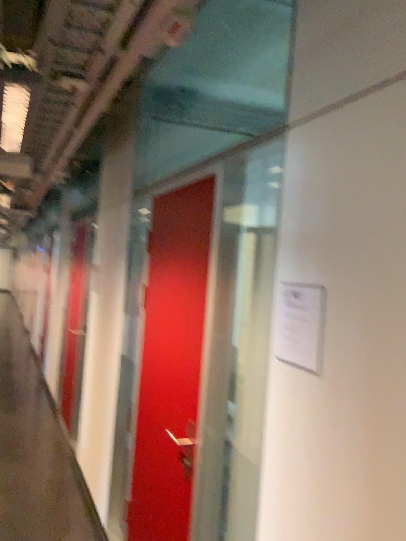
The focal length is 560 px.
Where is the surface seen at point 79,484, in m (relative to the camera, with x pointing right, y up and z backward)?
(-0.98, -1.71, -4.48)

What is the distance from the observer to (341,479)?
1284mm

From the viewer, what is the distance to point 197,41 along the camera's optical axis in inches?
129

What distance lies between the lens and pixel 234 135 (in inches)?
176

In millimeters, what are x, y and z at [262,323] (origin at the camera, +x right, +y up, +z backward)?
(214, -188, -2000)

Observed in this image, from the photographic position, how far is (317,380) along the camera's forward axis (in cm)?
140

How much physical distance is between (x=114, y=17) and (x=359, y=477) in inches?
46.9

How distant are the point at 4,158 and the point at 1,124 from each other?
37.2 inches

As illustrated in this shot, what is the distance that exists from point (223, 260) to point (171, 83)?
6.46ft

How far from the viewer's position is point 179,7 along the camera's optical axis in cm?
121

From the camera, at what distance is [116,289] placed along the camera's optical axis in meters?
4.15

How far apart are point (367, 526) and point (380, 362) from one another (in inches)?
13.8

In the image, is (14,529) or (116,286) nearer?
(14,529)

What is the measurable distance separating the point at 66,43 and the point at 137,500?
98.8 inches

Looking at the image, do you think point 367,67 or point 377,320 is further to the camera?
point 367,67

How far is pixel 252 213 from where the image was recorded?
2.02 metres

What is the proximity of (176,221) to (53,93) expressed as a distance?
0.97 m

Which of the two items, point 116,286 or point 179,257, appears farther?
point 116,286

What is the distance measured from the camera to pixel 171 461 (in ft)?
8.31

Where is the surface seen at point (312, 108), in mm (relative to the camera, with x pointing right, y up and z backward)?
(308, 454, -1550)

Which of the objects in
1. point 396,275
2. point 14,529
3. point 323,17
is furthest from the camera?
point 14,529

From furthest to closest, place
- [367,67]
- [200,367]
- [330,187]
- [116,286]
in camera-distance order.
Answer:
[116,286], [200,367], [330,187], [367,67]

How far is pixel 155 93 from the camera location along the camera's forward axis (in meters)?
3.62
